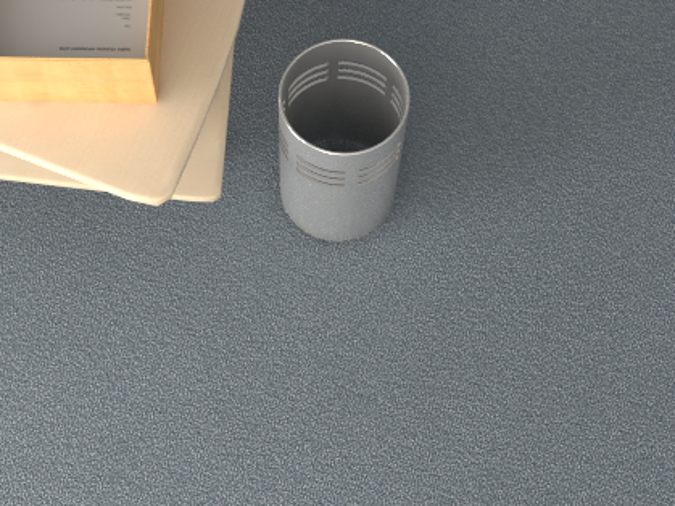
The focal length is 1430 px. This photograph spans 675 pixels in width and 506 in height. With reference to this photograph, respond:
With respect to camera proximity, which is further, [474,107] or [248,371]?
[474,107]

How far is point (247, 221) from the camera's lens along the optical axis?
2.59 m

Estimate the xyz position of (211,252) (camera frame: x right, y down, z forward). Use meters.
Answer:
(-0.23, 0.00, 2.56)

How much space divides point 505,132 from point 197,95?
94 centimetres

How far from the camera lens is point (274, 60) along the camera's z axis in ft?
8.87

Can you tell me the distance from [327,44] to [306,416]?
634mm

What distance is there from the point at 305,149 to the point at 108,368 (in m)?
0.55

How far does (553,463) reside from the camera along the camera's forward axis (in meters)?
2.45

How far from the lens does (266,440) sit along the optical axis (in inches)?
96.2

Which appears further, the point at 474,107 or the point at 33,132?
the point at 474,107

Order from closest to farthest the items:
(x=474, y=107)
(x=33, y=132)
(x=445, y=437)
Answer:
(x=33, y=132), (x=445, y=437), (x=474, y=107)

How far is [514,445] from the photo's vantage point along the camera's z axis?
2456mm

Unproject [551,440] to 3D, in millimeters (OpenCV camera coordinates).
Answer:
(353, 310, 2462)

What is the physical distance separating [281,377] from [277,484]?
0.18 m

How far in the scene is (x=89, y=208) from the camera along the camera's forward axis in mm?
2584

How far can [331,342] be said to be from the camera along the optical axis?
8.23 ft

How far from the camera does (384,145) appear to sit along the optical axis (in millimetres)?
2253

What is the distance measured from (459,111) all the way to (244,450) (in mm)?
747

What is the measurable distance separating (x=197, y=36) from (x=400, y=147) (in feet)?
1.82

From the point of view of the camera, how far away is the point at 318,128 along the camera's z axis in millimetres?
2590

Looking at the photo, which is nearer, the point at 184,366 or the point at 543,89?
the point at 184,366

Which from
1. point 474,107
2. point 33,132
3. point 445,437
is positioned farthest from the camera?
point 474,107

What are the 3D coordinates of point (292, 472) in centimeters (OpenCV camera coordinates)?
(-8, 37, 243)
